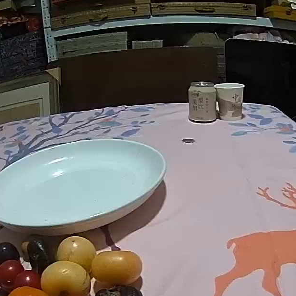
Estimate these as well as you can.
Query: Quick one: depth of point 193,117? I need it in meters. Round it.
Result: Looks like 0.70 m.
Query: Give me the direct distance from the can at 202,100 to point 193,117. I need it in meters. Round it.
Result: Estimated: 0.05 m.
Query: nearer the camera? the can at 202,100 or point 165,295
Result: Point 165,295 is closer.
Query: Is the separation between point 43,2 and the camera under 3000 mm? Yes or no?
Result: Yes
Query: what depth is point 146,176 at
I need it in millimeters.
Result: It's 410 mm away.
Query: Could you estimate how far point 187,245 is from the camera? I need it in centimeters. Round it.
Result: That's 29 cm.
